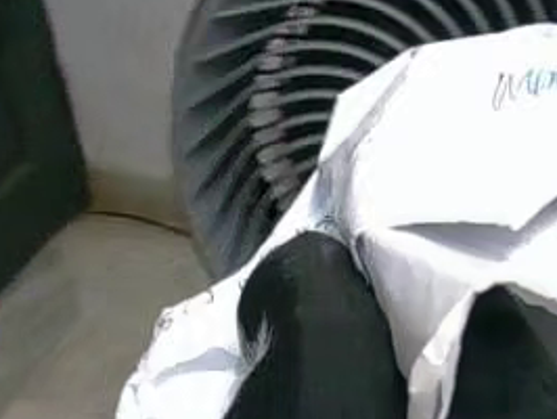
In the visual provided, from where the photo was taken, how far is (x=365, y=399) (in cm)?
6.2

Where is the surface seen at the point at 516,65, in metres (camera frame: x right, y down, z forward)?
(0.026, -0.016, 0.095)

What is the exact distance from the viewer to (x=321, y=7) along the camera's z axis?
0.349 m

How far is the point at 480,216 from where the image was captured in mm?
77

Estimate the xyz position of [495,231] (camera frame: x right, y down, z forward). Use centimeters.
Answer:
(2.0, 0.2, 8.0)

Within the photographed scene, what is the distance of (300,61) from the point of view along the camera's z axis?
363 millimetres

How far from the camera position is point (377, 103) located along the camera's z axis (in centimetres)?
10.2

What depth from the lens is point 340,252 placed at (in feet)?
0.278

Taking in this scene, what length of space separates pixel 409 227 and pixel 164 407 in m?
0.047

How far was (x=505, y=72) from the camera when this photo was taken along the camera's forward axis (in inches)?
3.71

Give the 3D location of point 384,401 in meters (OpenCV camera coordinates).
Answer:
(0.008, 0.014, 0.063)

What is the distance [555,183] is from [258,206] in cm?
32.4

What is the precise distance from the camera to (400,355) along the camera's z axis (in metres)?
0.070

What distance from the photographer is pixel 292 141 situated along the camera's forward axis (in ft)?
1.244
